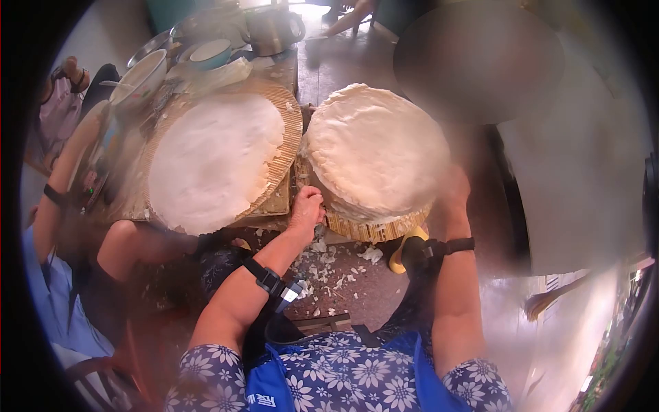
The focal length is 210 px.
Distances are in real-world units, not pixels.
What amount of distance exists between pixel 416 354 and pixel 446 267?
18.3 centimetres

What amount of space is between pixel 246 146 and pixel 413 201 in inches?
15.00

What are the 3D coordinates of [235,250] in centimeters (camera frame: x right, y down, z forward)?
(-41.2, 17.9, 74.9)

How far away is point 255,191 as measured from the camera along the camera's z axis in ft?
1.197

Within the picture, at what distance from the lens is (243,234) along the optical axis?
771mm

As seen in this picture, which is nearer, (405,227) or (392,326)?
(392,326)

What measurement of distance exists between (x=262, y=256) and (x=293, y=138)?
0.237m

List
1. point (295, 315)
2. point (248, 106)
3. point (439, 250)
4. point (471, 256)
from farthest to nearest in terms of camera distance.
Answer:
point (295, 315) → point (248, 106) → point (439, 250) → point (471, 256)

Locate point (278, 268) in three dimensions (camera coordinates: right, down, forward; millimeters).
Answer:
(-105, 109, 340)

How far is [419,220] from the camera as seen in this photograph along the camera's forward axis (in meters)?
0.604

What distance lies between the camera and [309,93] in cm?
104.7

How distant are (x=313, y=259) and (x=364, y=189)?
45.8 cm

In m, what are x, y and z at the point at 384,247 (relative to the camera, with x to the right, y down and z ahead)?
(0.184, 0.177, 0.848)

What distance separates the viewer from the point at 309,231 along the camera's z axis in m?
0.379

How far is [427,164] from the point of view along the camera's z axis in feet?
1.616

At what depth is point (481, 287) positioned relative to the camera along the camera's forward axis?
0.828 meters

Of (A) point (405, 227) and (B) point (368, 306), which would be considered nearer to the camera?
(A) point (405, 227)

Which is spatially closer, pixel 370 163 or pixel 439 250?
pixel 439 250

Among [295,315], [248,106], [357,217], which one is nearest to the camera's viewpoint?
[248,106]

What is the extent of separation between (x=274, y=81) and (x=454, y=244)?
0.565 meters

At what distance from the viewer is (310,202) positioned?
40.3 centimetres

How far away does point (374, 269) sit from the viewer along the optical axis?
2.686 ft

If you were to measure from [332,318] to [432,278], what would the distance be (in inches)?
19.37
